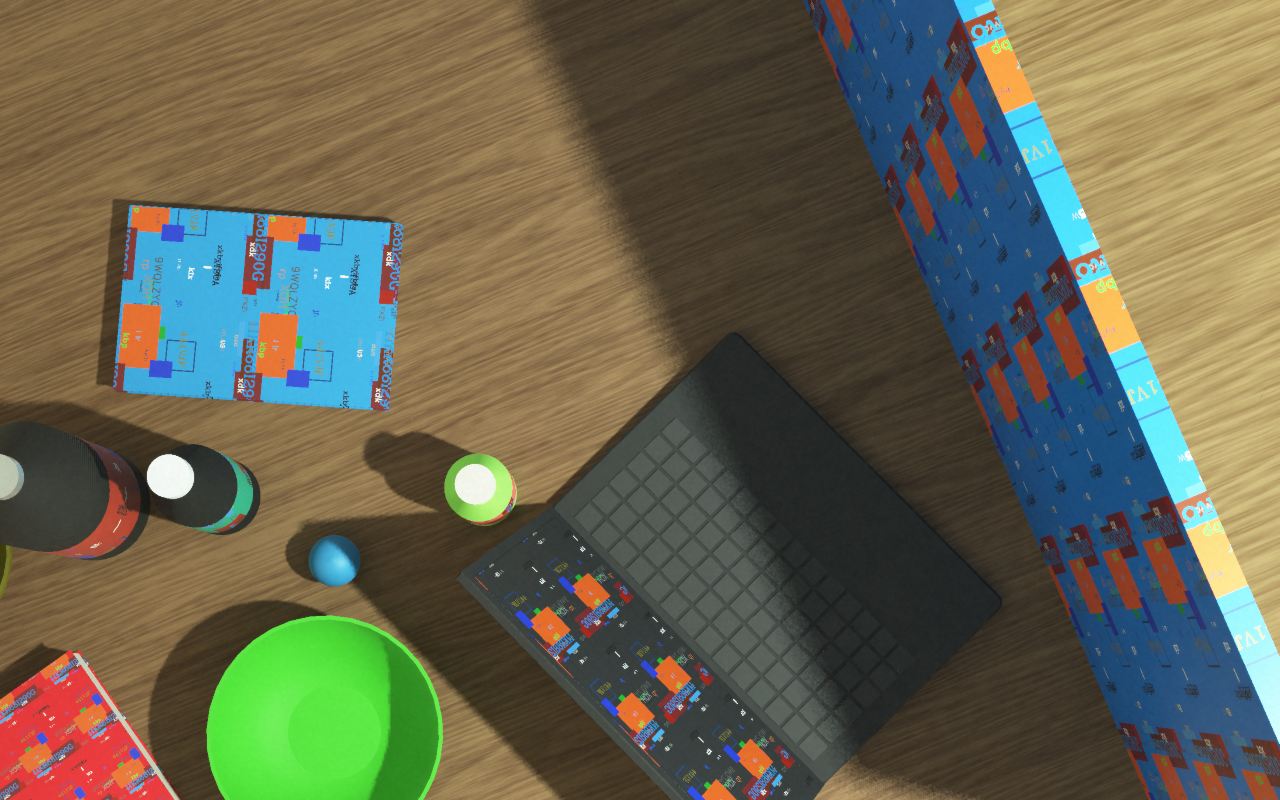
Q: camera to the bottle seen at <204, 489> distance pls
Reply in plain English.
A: Its depth is about 1.91 metres.
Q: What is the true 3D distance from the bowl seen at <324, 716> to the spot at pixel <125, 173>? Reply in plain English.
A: The distance is about 0.46 metres.
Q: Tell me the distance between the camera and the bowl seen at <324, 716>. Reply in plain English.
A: That's 2.07 metres.
